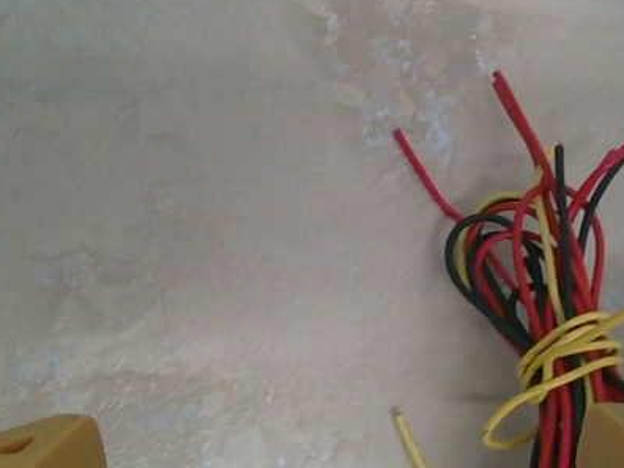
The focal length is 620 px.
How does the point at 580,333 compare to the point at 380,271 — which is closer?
the point at 580,333

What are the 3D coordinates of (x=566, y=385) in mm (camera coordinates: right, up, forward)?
(83, -49, 199)

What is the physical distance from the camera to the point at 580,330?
0.203 metres

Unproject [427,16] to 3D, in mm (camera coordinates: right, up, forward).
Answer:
(51, 96, 265)

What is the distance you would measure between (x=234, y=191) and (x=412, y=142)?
0.254 feet

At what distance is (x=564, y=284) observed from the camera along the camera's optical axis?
212 mm

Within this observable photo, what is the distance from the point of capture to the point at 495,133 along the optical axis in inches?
10.44

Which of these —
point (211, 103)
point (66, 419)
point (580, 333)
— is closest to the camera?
point (66, 419)

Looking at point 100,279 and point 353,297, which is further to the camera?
point 353,297

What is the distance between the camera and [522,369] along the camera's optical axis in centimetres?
21.1

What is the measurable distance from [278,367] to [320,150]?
0.084 meters

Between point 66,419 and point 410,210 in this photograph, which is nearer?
point 66,419

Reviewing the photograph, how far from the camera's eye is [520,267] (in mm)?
219

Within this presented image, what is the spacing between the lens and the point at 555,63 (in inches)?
11.11

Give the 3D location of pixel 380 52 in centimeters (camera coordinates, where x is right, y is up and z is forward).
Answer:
(2.9, 7.6, 25.5)

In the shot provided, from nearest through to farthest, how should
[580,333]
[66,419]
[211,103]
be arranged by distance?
[66,419] → [580,333] → [211,103]

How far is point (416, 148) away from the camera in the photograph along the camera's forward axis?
25.2 centimetres

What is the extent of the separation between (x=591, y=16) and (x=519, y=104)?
7.0 cm

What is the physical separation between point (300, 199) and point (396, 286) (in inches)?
1.98

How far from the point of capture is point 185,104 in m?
0.227

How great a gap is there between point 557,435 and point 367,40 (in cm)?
16.7

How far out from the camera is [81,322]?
0.204m

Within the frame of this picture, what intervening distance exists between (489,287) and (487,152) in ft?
0.209
